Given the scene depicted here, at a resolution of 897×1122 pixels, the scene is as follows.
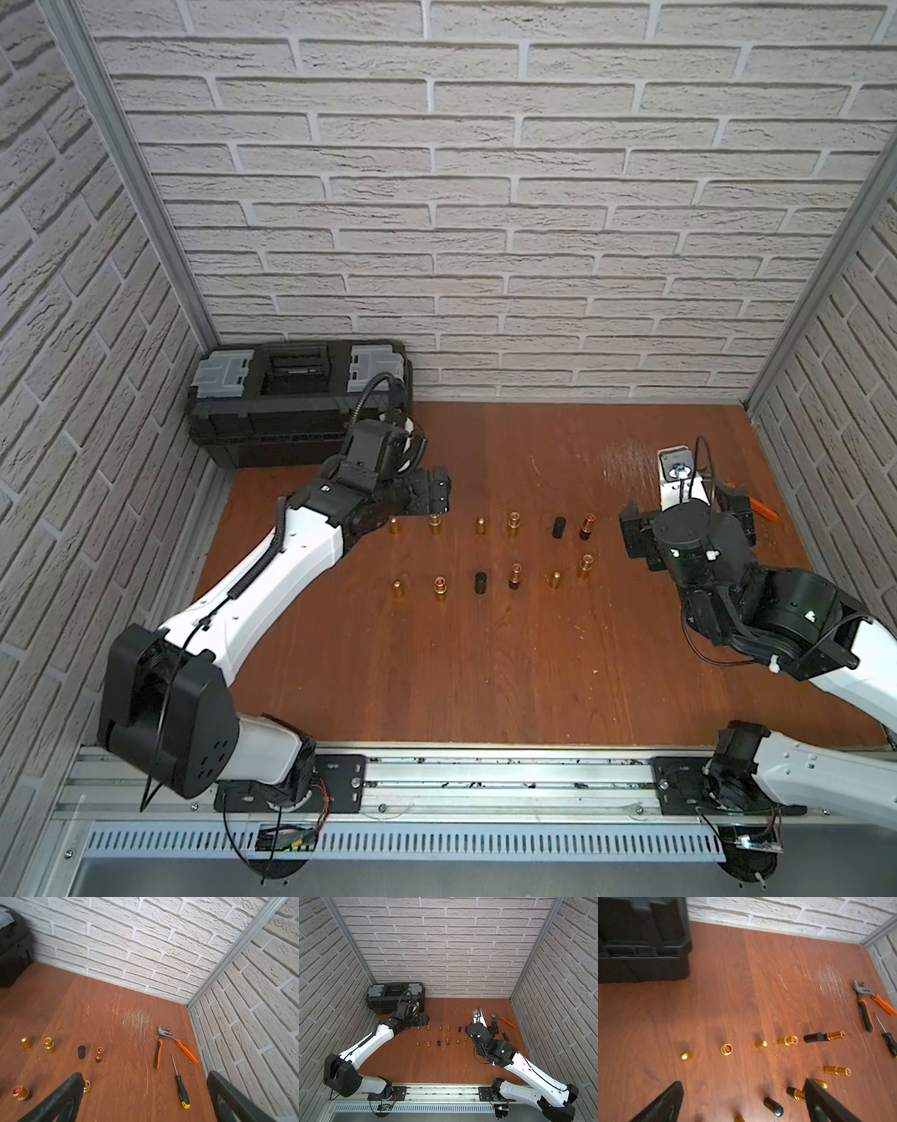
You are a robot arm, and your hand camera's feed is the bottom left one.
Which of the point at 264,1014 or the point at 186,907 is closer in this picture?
the point at 264,1014

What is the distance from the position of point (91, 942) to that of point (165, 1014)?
1.469 feet

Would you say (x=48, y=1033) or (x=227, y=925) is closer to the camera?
(x=48, y=1033)

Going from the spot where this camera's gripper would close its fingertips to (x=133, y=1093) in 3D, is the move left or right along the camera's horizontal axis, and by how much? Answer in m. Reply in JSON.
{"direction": "left", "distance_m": 0.046}

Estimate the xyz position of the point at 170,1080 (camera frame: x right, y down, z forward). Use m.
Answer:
(0.073, 0.233, 0.450)

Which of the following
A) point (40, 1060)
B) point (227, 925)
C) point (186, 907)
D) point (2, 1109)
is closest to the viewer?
point (2, 1109)

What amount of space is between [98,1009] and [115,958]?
0.23 metres

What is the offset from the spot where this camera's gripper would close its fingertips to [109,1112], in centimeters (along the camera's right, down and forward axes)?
(-10.6, 20.4, 23.8)

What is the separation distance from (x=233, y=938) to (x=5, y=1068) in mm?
834

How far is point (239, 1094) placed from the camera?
0.07 meters

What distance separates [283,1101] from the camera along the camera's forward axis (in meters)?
0.30

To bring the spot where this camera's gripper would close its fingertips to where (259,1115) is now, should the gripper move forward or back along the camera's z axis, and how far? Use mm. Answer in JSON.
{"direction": "back", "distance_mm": 37}

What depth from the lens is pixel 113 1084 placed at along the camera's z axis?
0.38 meters

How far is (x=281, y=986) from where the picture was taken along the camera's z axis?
33.8 cm

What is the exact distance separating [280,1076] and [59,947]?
2.776 ft

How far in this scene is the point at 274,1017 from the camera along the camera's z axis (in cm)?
34.1

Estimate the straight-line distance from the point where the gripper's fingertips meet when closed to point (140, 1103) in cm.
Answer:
34.8

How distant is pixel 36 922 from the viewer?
18.60 inches

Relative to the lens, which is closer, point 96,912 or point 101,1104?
point 101,1104

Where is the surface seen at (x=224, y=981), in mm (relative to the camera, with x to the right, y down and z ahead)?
(303, -105, 511)

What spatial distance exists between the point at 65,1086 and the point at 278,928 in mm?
579

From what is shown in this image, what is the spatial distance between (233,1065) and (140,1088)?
0.31 metres

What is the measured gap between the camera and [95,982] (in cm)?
60.0

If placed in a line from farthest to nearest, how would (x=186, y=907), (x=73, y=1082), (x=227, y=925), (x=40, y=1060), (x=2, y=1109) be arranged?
(x=227, y=925)
(x=186, y=907)
(x=40, y=1060)
(x=2, y=1109)
(x=73, y=1082)

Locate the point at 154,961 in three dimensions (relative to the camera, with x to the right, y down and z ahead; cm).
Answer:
(2.3, -20.9, 58.8)

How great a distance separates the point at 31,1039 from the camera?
363 millimetres

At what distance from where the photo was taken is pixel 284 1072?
1.003 feet
